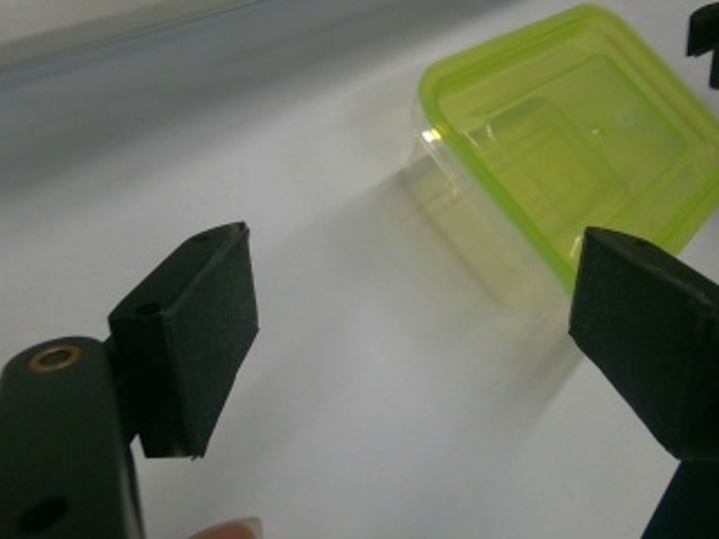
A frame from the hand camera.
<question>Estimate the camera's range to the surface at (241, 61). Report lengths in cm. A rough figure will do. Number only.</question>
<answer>21</answer>
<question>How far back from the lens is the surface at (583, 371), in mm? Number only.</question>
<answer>203</answer>
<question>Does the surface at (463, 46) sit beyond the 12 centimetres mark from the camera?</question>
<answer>Yes.</answer>
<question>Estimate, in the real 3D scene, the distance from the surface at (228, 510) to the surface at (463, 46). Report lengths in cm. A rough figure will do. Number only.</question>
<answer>25</answer>
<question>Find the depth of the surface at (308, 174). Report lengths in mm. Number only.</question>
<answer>201</answer>
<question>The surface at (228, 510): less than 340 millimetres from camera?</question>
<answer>Yes.</answer>
